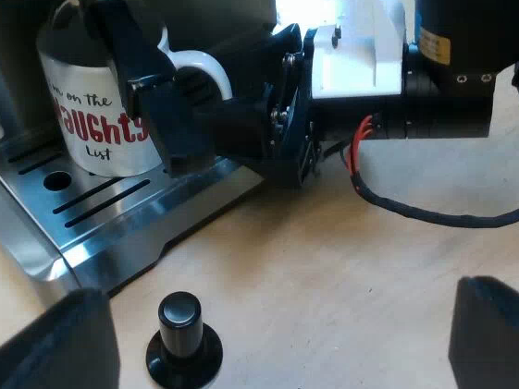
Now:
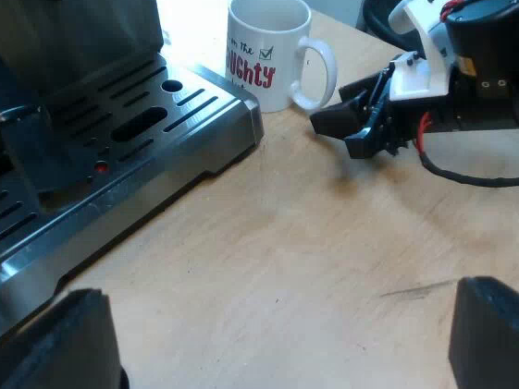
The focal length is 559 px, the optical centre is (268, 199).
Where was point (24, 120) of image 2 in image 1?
[159, 88]
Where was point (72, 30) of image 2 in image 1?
[193, 4]
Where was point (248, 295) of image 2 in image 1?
[341, 283]
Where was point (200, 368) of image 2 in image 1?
[289, 349]
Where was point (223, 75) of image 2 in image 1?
hidden
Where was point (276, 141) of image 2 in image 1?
hidden
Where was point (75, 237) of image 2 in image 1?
[181, 207]
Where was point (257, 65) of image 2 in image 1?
hidden
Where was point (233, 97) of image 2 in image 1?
hidden
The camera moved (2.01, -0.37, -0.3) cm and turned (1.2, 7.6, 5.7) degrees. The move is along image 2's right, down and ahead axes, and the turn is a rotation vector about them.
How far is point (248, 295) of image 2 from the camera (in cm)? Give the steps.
In image 1: (341, 283)
Lens distortion: small
Without the rotation = (341, 283) rotated by (-1.2, -7.6, -5.7) degrees = (275, 290)
Disparity in x = 275 - 248 = 27 px
Pixels from centre = 275 - 268 = 7 px
Depth = (focal length * move right - pixels from centre * move ahead) / disparity = (559 * 2.01 - 7 * (-0.3)) / 27 = (1123.59 - (-2.1)) / 27 = 1125.69 / 27 = 41.7 cm
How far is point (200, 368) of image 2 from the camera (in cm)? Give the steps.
In image 1: (289, 349)
Lens distortion: small
Without the rotation = (289, 349) rotated by (-1.2, -7.6, -5.7) degrees = (230, 363)
Disparity in x = 230 - 200 = 30 px
Pixels from centre = 230 - 268 = -38 px
Depth = (focal length * move right - pixels from centre * move ahead) / disparity = (559 * 2.01 - (-38) * (-0.3)) / 30 = (1123.59 - 11.4) / 30 = 1112.19 / 30 = 37.1 cm
